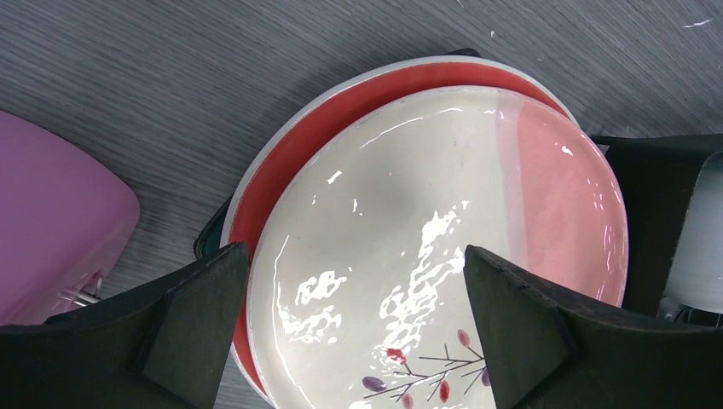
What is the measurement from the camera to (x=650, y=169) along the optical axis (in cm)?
19.6

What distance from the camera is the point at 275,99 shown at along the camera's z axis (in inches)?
7.14

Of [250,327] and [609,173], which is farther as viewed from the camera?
[609,173]

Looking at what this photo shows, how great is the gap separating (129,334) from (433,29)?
191 millimetres

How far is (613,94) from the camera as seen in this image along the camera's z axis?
0.242 metres

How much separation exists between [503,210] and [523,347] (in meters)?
0.103

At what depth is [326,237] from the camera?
163 mm

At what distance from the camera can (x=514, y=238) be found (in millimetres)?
192

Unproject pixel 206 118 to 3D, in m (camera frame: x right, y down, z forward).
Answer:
(-0.074, -0.042, 0.175)

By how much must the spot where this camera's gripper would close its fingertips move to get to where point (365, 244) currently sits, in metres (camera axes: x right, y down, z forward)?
(0.005, 0.000, 0.021)

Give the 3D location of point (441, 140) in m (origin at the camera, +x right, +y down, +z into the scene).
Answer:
(0.036, -0.030, 0.167)

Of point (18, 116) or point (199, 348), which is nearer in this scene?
point (199, 348)

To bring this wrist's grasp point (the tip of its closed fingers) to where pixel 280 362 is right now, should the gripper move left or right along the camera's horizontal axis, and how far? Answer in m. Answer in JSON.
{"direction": "left", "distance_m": 0.035}

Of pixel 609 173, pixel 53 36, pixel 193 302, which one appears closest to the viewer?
pixel 193 302

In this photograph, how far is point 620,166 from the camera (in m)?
0.212

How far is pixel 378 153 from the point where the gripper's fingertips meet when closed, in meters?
0.043

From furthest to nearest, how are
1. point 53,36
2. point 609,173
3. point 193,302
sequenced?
point 609,173 → point 53,36 → point 193,302

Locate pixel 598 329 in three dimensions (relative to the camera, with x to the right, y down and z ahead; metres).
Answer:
(0.042, 0.022, 0.065)

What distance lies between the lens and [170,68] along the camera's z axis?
0.165m

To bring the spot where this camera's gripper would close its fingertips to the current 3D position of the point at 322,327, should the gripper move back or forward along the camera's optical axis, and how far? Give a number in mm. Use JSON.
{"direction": "forward", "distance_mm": 26}

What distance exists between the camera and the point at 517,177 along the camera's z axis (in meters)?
0.184

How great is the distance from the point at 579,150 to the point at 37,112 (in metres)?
0.251

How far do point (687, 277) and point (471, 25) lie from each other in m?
0.211

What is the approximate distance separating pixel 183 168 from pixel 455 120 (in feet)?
0.429

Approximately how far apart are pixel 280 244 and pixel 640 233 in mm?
195

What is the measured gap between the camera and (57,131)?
159 millimetres

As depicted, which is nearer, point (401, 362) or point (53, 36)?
point (53, 36)
